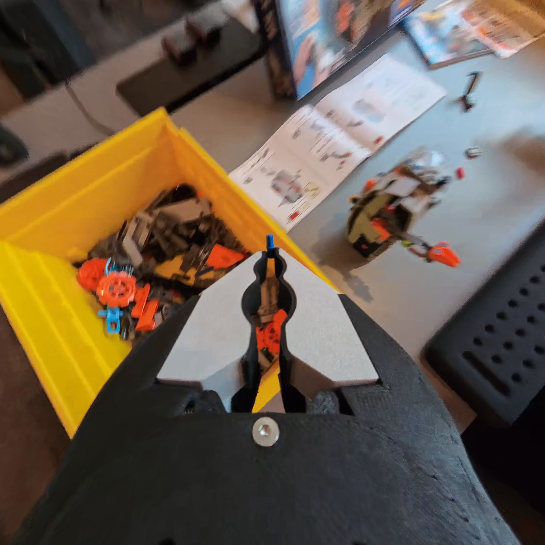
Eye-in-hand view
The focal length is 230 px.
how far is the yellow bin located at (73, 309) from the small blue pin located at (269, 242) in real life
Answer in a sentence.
The small blue pin located at (269, 242) and the yellow bin located at (73, 309) sit about 236 mm from each other.
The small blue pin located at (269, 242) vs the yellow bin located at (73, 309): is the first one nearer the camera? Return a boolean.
true
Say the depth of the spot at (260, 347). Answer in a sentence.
The camera is separated from the spot at (260, 347) by 259 mm.
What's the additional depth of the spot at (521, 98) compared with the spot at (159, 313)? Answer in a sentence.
The depth of the spot at (521, 98) exceeds that of the spot at (159, 313) by 99 mm.
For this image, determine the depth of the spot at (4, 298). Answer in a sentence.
The spot at (4, 298) is at a depth of 189 mm.
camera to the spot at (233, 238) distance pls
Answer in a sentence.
The depth at the spot at (233, 238) is 299 mm.
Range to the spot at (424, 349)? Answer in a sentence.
The camera sees the spot at (424, 349) at a depth of 269 mm.
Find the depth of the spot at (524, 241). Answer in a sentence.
The distance from the camera to the spot at (524, 241) is 303 mm.
